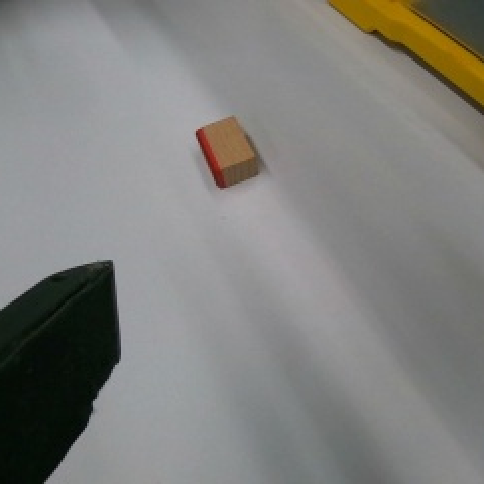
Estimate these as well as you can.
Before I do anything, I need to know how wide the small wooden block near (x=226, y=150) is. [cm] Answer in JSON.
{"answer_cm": 2.4}
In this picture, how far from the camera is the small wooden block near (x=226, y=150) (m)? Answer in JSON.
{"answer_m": 0.237}
